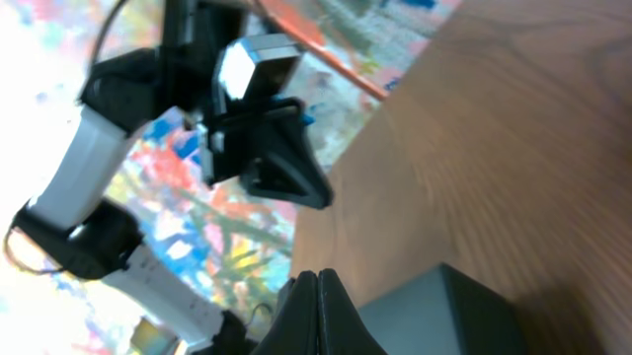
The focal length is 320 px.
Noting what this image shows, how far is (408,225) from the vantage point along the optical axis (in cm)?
48.5

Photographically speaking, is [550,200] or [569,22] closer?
[550,200]

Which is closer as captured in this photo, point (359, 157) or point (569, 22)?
point (569, 22)

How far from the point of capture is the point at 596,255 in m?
0.245

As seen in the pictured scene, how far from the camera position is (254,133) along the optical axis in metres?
0.248

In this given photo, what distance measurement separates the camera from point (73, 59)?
1.146 metres

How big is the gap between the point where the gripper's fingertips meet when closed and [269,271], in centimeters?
166.1

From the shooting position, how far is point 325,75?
1.144 metres

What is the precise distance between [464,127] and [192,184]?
1.204 meters

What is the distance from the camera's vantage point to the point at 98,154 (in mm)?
332

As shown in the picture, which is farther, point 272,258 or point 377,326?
point 272,258

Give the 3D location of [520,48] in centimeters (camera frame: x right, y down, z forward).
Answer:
(30.1, -18.4, 45.9)

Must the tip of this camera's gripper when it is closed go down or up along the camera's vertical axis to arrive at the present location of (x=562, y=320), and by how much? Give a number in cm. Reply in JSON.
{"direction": "down", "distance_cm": 7.7}

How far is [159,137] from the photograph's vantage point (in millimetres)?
1313

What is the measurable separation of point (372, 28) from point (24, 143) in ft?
4.724

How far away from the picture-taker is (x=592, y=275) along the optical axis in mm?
242

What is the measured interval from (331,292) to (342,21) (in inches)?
43.07

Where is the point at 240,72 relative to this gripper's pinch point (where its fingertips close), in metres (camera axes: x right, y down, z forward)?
(-0.049, -0.106, 0.124)

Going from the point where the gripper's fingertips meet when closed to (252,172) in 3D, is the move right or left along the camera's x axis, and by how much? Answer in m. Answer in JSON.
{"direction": "left", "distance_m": 0.049}

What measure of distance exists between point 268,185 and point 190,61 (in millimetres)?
134

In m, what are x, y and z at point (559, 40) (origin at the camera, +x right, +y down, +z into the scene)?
(0.310, -0.170, 0.399)

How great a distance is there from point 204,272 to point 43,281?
2.387 ft

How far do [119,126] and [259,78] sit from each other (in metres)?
0.180

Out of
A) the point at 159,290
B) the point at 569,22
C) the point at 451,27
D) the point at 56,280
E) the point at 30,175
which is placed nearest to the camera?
the point at 569,22

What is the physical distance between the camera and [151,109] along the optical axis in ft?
0.980

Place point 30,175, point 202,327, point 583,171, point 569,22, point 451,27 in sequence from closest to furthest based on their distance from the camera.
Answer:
point 583,171 < point 569,22 < point 202,327 < point 451,27 < point 30,175

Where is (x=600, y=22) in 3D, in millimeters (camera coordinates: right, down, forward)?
(324, -173, 358)
